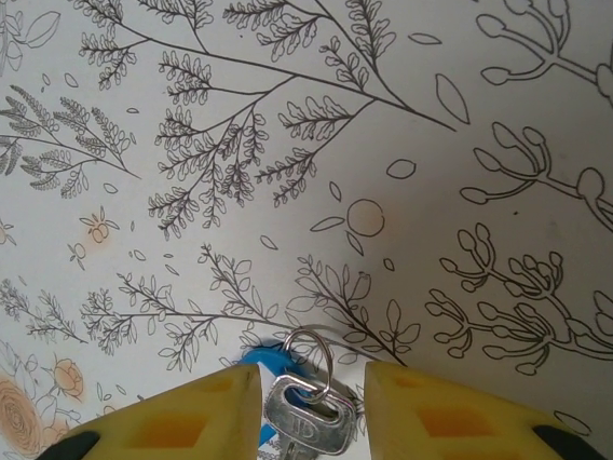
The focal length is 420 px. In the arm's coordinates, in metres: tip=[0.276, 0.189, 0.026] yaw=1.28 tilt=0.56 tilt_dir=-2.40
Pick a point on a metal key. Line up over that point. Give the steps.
Metal key: pixel (310, 434)
Going straight down, the gripper lands at: (340, 353)
Gap right in the image ≈ -0.008 m
Gap up in the image ≈ -0.023 m
Image right, in the arm's axes = (cos(yaw), sin(yaw)) = (cos(1.28), sin(1.28)) = (0.287, 0.958)
Image up, in the arm's axes = (-sin(yaw), cos(yaw)) = (-0.958, 0.287)
Move = gap right × image right + gap up × image up = -0.008 × (0.287, 0.958) + (-0.023) × (-0.958, 0.287) = (0.020, -0.014) m
Goal = tip + move = (0.276, 0.189) + (0.020, -0.014) = (0.296, 0.175) m
Distance to move = √(0.020² + (-0.014)²) = 0.024 m
Lined up before moving (within 0.02 m)? 0.024 ≥ 0.02, so no
